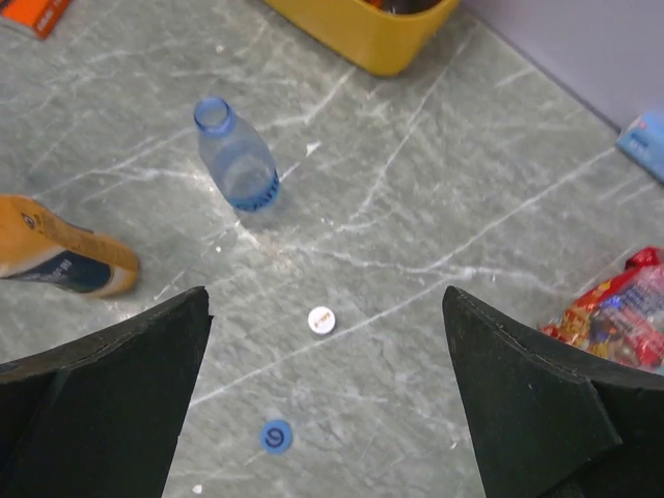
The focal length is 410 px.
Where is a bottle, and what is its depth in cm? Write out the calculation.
Position in the image: (236, 156)
Endpoints: (207, 167), (261, 138)
Size in the image = √((261 − 207)² + (167 − 138)²) = 61 px
Real size ≈ 5.5 cm
Distance from the camera = focal length × real size ÷ size in the image = 410 × 5.5 ÷ 61 = 37.0 cm
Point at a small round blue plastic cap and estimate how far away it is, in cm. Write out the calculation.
Position in the image: (275, 435)
Endpoints: (259, 437), (292, 437)
Size in the image = 292 − 259 = 33 px
Real size ≈ 3.3 cm
Distance from the camera = focal length × real size ÷ size in the image = 410 × 3.3 ÷ 33 = 41.0 cm
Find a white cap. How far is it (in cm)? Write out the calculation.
Position in the image: (322, 316)
Endpoints: (321, 306), (321, 334)
Size in the image = 334 − 306 = 28 px
Real size ≈ 3.0 cm
Distance from the camera = focal length × real size ÷ size in the image = 410 × 3.0 ÷ 28 = 43.9 cm
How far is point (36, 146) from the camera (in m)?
0.470
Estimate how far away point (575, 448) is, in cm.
6.5
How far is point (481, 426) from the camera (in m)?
0.109
